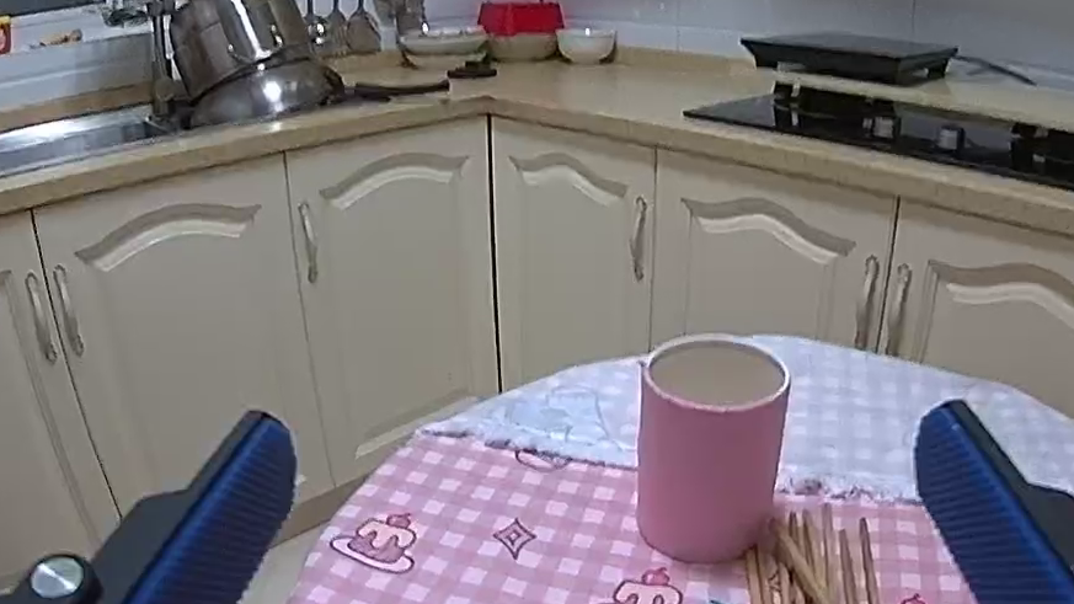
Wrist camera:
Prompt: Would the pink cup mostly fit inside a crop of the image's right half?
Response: Yes

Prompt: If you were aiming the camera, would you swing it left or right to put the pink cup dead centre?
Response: Right

